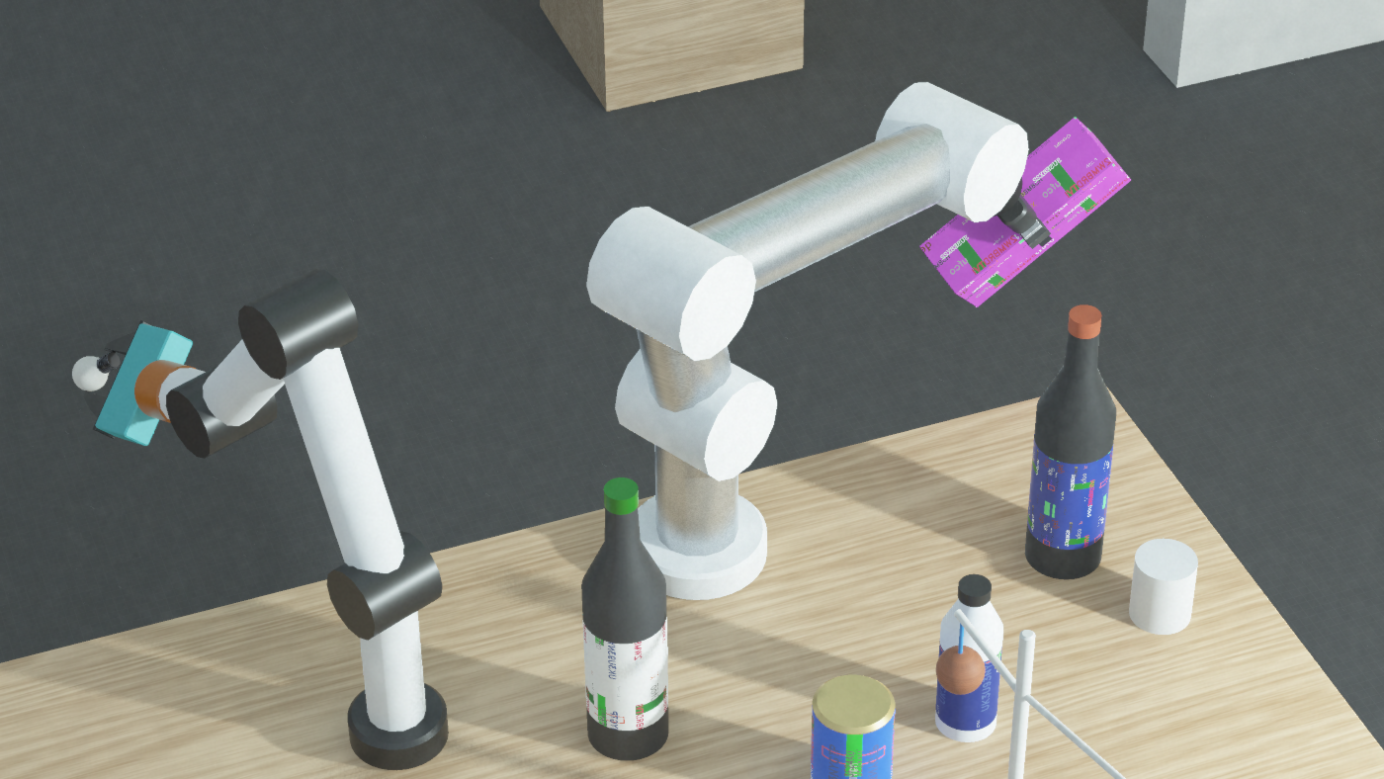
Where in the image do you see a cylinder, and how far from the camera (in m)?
[1163, 586], 2.943 m

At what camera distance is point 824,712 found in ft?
9.029

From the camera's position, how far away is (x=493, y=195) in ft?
15.704

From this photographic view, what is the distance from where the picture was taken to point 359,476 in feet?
8.840

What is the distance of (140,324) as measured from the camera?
9.839 feet

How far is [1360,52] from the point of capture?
507.4 cm

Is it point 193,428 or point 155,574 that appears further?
point 155,574

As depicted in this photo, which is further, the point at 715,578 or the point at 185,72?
the point at 185,72

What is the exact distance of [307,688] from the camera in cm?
293.5

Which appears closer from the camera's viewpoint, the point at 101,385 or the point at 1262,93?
the point at 101,385

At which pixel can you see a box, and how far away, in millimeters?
(1056, 201), 3248 millimeters

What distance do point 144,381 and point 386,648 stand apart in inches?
14.65

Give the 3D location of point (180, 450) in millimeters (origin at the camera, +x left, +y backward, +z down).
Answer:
(714, -4325, 85)

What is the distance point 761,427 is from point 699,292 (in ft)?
0.759

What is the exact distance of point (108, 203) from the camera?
4.779 m

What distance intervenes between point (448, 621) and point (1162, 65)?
237.5 centimetres

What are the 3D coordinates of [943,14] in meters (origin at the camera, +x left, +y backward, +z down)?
(-0.420, -5.173, -0.626)

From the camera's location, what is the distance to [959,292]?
327.4 centimetres

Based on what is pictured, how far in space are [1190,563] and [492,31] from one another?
245.4 cm
